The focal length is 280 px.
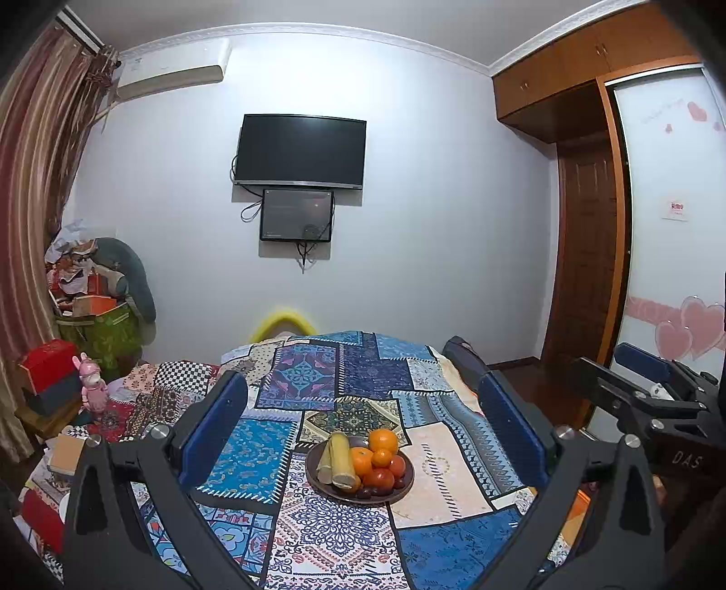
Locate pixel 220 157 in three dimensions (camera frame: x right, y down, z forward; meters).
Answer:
(-0.842, -0.794, 1.336)

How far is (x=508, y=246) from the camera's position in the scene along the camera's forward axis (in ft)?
6.25

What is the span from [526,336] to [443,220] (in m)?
1.31

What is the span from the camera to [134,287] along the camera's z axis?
120.4 cm

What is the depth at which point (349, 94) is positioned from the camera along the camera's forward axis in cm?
143.2

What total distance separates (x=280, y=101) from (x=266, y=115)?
164 millimetres

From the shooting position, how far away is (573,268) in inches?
70.60

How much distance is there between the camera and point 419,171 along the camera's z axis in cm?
163.5

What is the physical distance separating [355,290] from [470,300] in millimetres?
852

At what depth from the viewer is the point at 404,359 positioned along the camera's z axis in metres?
0.86

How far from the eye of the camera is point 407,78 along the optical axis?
4.867 ft

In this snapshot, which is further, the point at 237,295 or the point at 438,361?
the point at 237,295

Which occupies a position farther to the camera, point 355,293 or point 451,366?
point 355,293

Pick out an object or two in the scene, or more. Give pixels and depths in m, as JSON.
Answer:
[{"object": "brown plate", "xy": [408, 479], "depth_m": 0.403}, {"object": "dark television", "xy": [301, 152], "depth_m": 1.385}, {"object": "smaller screen", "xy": [297, 216], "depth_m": 1.445}, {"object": "oranges", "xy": [384, 441], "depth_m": 0.455}, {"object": "patchwork cloth", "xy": [427, 459], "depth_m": 0.468}]

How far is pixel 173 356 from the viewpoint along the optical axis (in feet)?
4.79

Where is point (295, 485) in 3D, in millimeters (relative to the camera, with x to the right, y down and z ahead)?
(-115, 323, 375)

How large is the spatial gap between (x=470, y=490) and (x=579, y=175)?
2.40m

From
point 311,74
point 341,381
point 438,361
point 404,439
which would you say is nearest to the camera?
point 404,439
